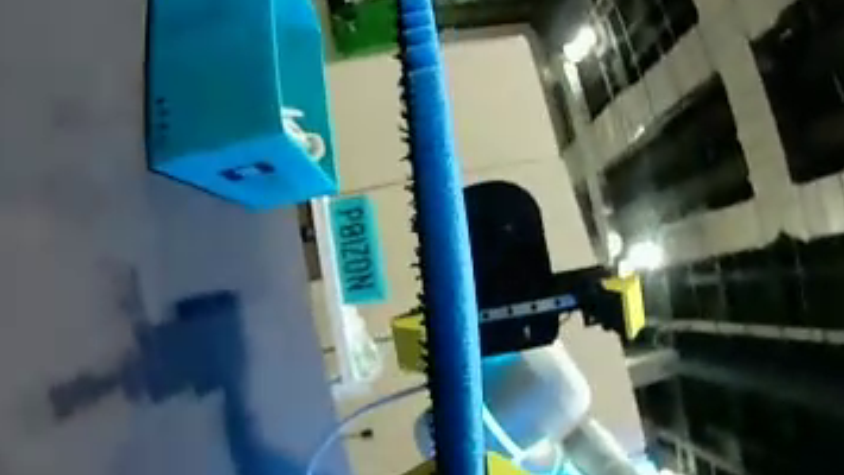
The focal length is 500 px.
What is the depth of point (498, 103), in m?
2.70
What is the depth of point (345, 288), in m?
1.87
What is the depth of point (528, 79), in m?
2.75
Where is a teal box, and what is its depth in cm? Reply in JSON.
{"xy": [355, 222], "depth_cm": 188.7}
